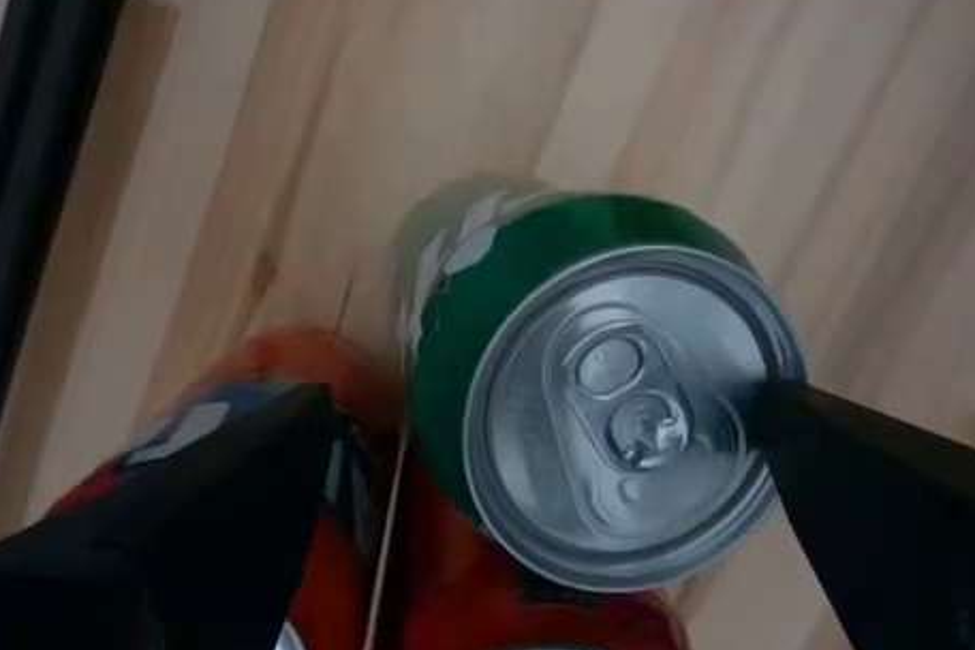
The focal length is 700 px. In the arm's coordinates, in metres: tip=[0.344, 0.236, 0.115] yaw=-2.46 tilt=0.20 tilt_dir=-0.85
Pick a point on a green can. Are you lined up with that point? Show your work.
Green can: pixel (612, 385)
Spot straight below the gripper: (541, 415)
Offset right in the picture ≈ 0.009 m
Offset up in the picture ≈ 0.008 m
Picture right, in the arm's axes = (cos(yaw), sin(yaw)) = (cos(-2.46), sin(-2.46)) = (-0.777, -0.630)
Picture up, in the arm's axes = (-sin(yaw), cos(yaw)) = (0.630, -0.777)
Move = offset right × picture right + offset up × picture up = 0.009 × (-0.777, -0.630) + 0.008 × (0.630, -0.777) = (-0.002, -0.012) m
Target = tip + move = (0.344, 0.236) + (-0.002, -0.012) = (0.342, 0.224) m
Distance to move = √((-0.002)² + (-0.012)²) = 0.012 m
Lined up (within 0.02 m)? 0.012 < 0.02, so yes
